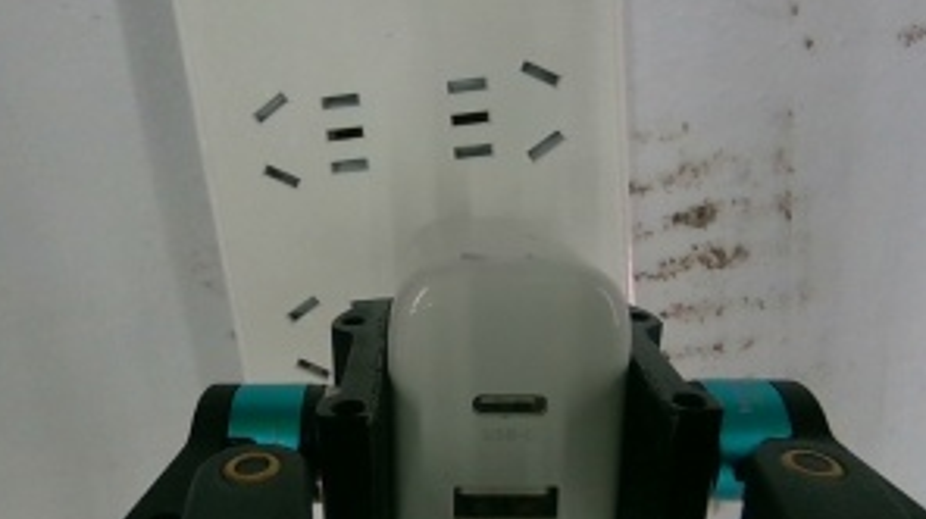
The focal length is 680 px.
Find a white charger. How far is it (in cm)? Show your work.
Position in the image: (508, 332)
Endpoints: (395, 437), (620, 437)
Span in the image = 620 - 395 = 225 px
True span: about 2.9 cm
Depth = focal length * true span / span in the image = 680 * 2.9 / 225 = 8.8 cm
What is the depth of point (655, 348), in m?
0.095
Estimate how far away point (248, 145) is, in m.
0.139
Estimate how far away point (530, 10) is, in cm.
12.8
